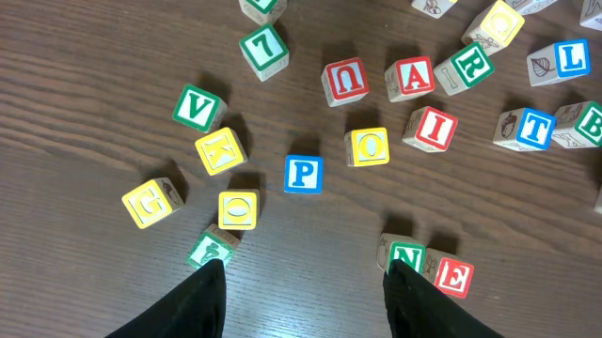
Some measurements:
Q1. how far away is the yellow-topped end cube at (239, 201) from the yellow cube at (153, 200)
A rough figure will do.
A1. 0.07 m

Q2. For my lab report, what is the width of the yellow-topped end cube at (239, 201)? A rough figure will do.
A2. 0.03 m

Q3. Tell me the distance from the viewpoint to the yellow cube at (153, 200). A rough figure will do.
A3. 0.24 m

Q4. Give me the depth of the green-topped cube at (264, 48). A rough figure will do.
A4. 0.24 m

